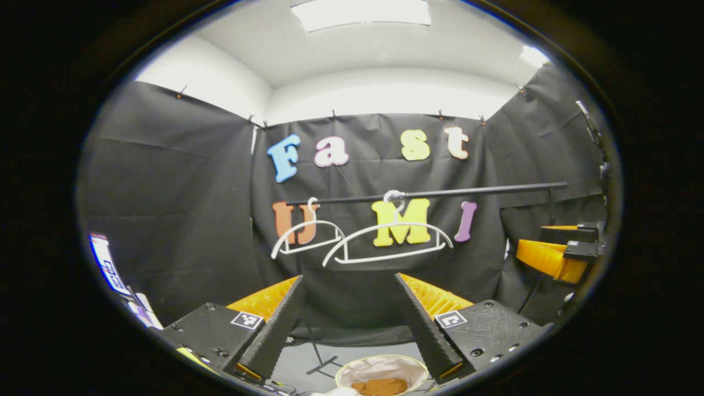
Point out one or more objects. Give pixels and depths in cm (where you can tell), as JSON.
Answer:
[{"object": "lit screen", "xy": [107, 264]}, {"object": "black rail", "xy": [440, 193], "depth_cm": 36.0}, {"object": "orange-brown garment", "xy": [383, 386]}]

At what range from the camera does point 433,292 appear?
11.9cm

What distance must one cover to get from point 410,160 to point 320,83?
186.3cm

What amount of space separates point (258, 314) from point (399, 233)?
915 mm

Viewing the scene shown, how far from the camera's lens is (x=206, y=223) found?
69.3cm

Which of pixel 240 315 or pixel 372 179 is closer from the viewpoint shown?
pixel 240 315

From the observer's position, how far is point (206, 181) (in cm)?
72.3

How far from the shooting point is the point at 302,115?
1185mm

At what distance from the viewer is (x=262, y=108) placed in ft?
5.875

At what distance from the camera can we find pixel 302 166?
1078 mm

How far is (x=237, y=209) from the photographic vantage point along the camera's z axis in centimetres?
91.4

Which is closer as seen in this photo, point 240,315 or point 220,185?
point 240,315

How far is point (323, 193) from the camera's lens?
1.035 metres

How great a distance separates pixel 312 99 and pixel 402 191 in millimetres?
1753

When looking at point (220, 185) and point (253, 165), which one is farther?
point (253, 165)

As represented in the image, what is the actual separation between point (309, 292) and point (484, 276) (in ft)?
3.675

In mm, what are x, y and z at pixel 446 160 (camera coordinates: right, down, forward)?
(596, -289, 958)

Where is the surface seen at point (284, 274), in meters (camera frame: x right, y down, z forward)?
(-0.440, 0.550, 1.005)
